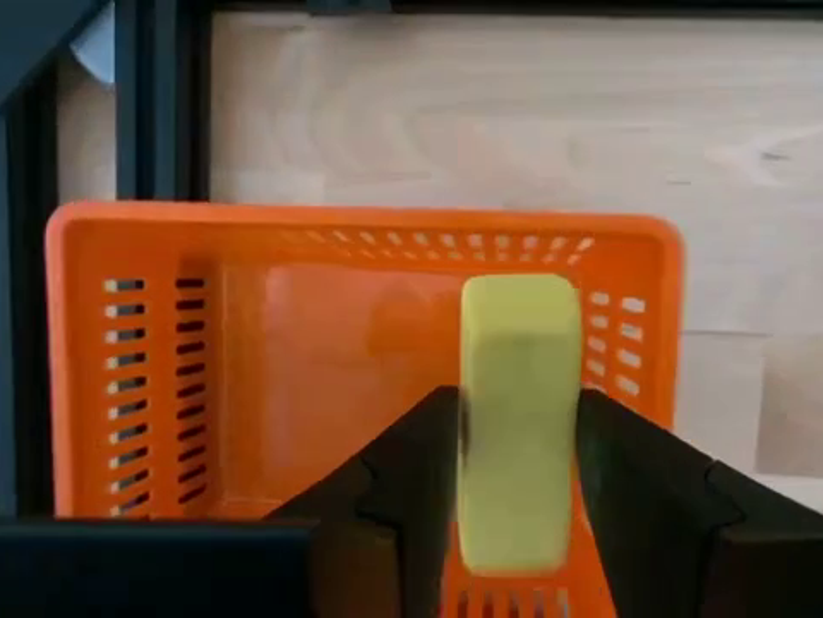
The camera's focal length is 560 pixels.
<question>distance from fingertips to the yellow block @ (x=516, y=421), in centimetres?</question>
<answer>0.6 cm</answer>
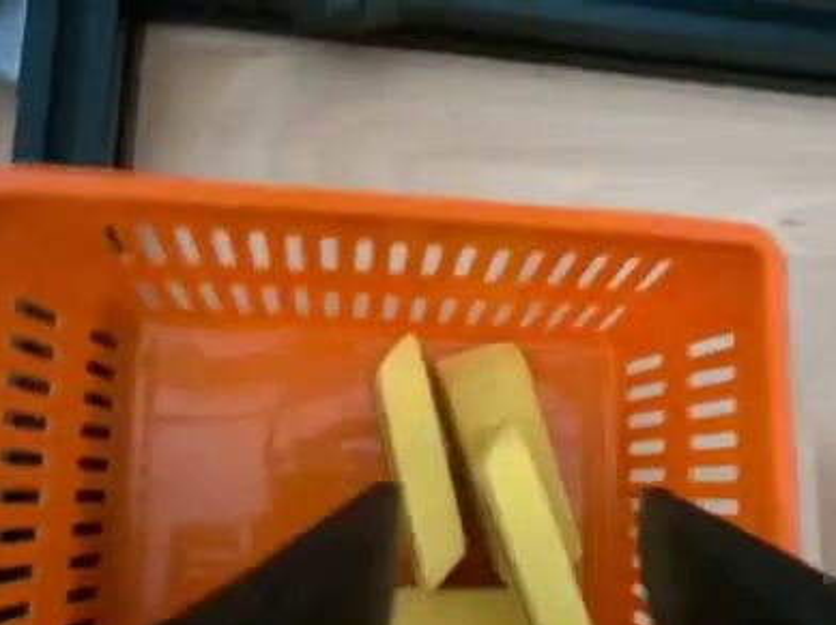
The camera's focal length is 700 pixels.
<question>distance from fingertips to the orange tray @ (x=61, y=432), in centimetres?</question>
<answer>9.5 cm</answer>
